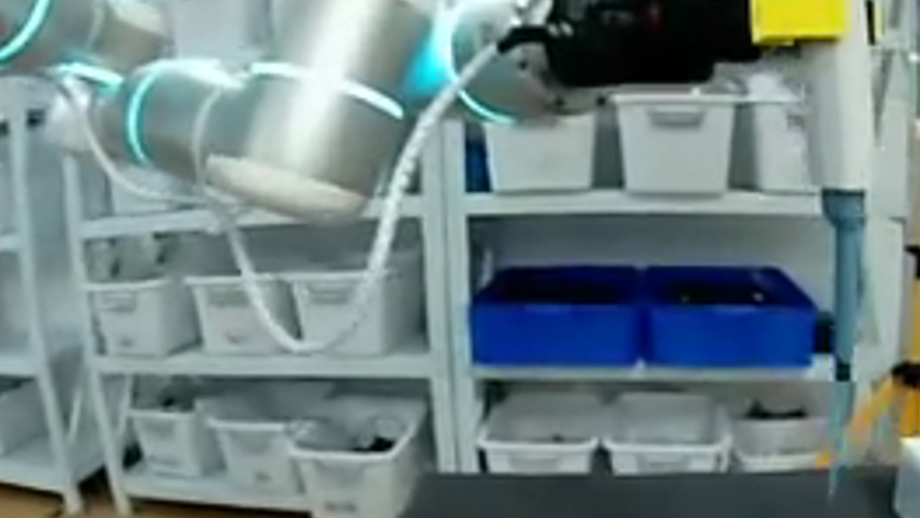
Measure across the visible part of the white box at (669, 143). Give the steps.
Physical size ~ 24.2 cm
Edges: (624, 143), (729, 143)
Apparent size = 729 - 624 = 105 px
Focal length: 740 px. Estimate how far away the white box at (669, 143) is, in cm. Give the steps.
Distance from the camera = focal length * physical size / apparent size = 740 * 24.2 / 105 = 170.6 cm
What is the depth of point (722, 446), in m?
1.827
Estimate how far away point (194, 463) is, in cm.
214.4
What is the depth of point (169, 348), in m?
2.014
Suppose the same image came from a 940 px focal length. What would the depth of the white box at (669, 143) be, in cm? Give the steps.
Distance from the camera = focal length * physical size / apparent size = 940 * 24.2 / 105 = 216.6 cm
